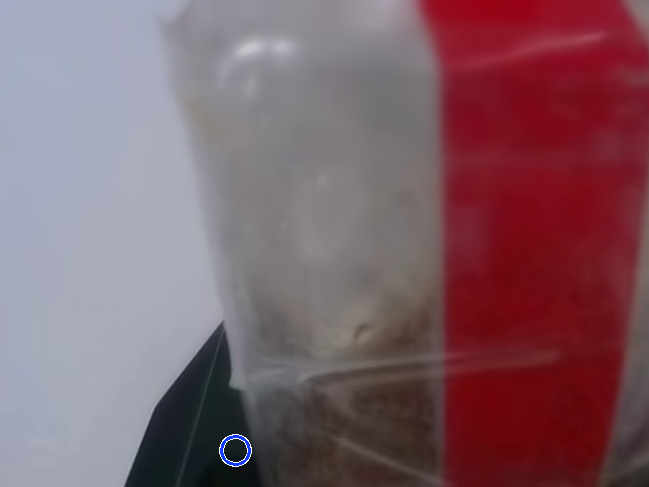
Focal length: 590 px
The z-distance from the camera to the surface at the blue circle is 0.064 m.
